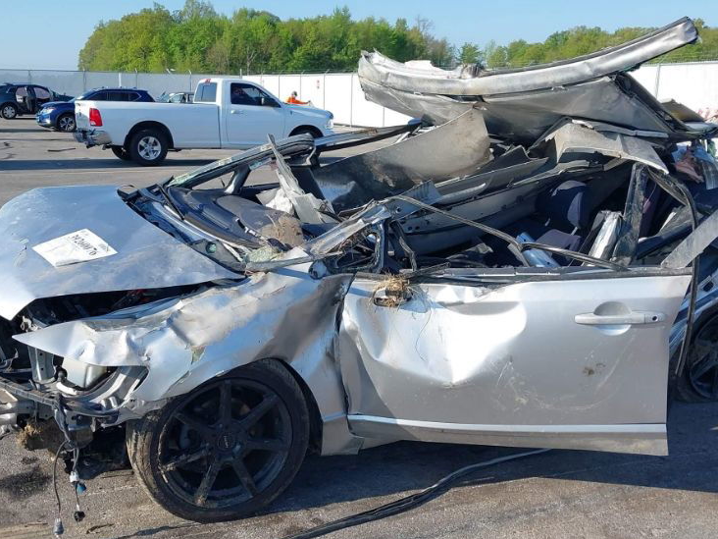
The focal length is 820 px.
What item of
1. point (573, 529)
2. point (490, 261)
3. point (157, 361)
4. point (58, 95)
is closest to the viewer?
point (157, 361)

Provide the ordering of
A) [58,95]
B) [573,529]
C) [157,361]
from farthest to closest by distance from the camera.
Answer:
[58,95] > [573,529] > [157,361]

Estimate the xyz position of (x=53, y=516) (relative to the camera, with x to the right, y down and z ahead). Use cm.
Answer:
(-133, 108, 354)

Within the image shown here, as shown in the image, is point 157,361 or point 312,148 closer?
point 157,361

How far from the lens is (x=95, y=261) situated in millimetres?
3705

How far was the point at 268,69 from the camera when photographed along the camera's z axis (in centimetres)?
6819

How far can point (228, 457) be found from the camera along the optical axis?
3.55m

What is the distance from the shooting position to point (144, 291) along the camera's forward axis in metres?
3.69

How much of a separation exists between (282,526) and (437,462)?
1032 millimetres

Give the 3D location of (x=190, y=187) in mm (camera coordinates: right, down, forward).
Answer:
(-1093, -535, 5262)

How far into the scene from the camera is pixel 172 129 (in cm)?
1837

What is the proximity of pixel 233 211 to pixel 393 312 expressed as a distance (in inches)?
59.2

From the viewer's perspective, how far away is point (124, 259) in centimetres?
372

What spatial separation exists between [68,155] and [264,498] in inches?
738

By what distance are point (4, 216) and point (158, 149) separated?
46.6 ft

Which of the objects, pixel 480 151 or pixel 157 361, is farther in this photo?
pixel 480 151

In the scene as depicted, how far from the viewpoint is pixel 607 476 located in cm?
435

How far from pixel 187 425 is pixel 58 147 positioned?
2154 centimetres

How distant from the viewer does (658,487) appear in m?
4.26

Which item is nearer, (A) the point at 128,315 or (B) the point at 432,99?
(A) the point at 128,315

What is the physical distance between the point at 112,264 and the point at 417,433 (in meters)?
1.57

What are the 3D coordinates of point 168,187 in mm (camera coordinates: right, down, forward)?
(-1208, -522, 5120)

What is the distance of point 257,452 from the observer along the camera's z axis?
3.71 m
